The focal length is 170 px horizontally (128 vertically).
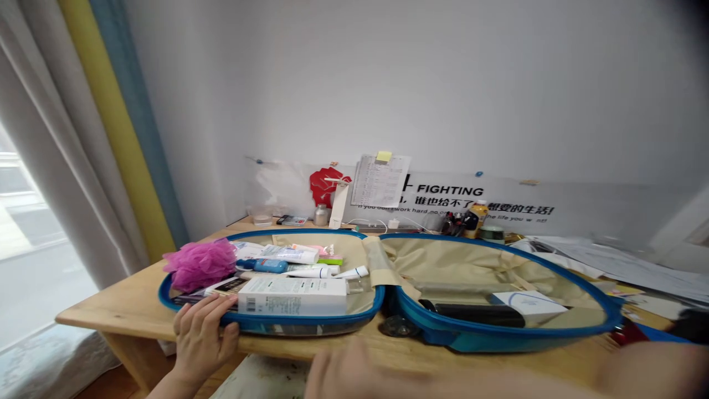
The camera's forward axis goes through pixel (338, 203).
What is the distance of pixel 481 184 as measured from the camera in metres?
0.785

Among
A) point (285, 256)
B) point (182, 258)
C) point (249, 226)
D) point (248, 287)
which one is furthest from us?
point (249, 226)

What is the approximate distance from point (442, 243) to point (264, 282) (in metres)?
0.524

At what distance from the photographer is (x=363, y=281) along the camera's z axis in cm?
36.2

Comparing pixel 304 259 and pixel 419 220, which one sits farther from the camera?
pixel 419 220

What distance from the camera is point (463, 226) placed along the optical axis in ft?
2.541

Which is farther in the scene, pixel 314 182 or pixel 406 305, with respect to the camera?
pixel 314 182

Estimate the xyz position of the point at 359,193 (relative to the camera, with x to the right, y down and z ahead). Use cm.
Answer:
(9.6, -6.1, 81.5)

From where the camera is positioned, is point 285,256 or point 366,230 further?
point 366,230

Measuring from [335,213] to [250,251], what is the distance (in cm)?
42.4

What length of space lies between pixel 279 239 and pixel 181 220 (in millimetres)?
581

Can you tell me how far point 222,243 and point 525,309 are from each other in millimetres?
658

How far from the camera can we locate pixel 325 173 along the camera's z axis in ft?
2.584

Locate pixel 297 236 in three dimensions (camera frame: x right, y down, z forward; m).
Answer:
(-0.124, 0.133, 0.523)

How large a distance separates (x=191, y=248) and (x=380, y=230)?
66.1 cm

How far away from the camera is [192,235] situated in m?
0.811

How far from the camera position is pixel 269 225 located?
0.805 m

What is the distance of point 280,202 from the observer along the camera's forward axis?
950 millimetres

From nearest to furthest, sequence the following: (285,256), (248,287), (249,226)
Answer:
(248,287)
(285,256)
(249,226)

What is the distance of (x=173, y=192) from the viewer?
71.2 centimetres

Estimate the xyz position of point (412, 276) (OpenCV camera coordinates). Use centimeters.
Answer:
(21.4, 28.0, 50.3)

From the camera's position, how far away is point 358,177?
775mm

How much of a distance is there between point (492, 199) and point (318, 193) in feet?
2.574
